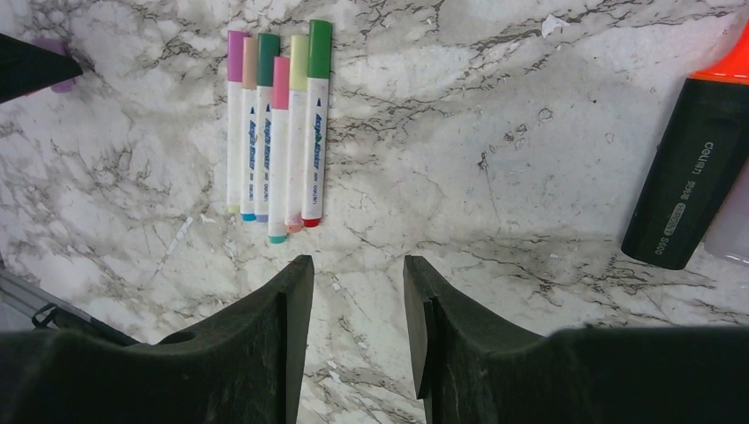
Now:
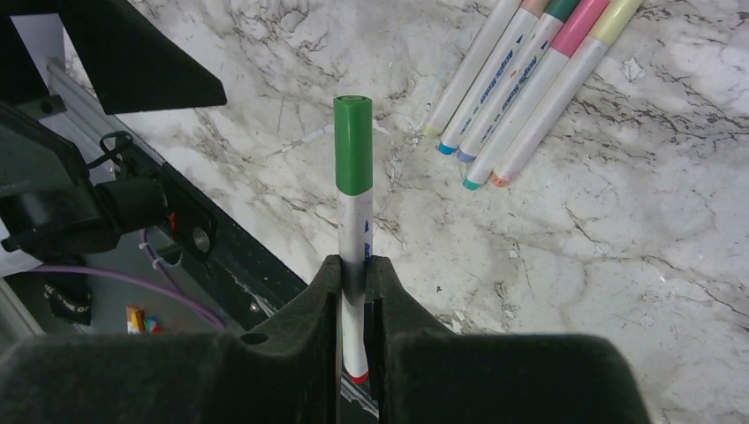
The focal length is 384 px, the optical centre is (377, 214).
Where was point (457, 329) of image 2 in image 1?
[337, 378]
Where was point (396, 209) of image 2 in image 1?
[247, 284]
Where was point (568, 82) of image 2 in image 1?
[290, 128]
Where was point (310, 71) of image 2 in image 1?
[150, 194]
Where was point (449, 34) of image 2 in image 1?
[215, 125]
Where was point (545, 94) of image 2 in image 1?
[280, 143]
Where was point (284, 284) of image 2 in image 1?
hidden
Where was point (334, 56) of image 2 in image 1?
[159, 175]
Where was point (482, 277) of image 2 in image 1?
[328, 319]
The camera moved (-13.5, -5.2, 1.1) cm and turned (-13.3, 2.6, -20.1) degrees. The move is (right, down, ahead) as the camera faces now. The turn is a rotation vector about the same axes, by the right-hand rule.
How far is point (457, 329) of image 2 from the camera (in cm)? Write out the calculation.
Same point in image 1: (337, 378)
Lens distortion: small
With the camera's turn undone = (337, 378) rotated by (13.3, -2.6, 20.1) degrees = (286, 258)
Parallax in x = 286 - 457 = -171 px
Pixels from centre = 286 - 377 = -91 px
Depth = (focal length × move right - pixels from centre × move ahead) / parallax = (384 × (-13.5) - (-91) × 1.1) / (-171) = (-5184 - (-100.1)) / (-171) = -5083.9 / (-171) = 29.7 cm
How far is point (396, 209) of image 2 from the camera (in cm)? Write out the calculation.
Same point in image 1: (247, 284)
Lens distortion: small
With the camera's turn undone = (247, 284) rotated by (13.3, -2.6, 20.1) degrees = (227, 144)
Parallax in x = 227 - 396 = -169 px
Pixels from centre = 227 - 377 = -150 px
Depth = (focal length × move right - pixels from centre × move ahead) / parallax = (384 × (-13.5) - (-150) × 1.1) / (-169) = (-5184 - (-165)) / (-169) = -5019 / (-169) = 29.7 cm
